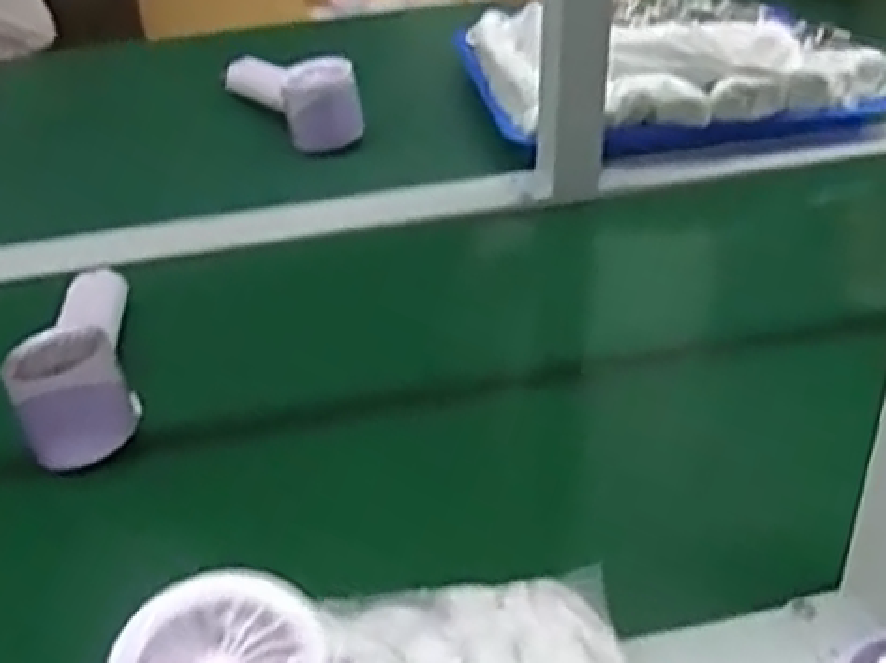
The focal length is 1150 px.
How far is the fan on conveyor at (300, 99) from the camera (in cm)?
101.8
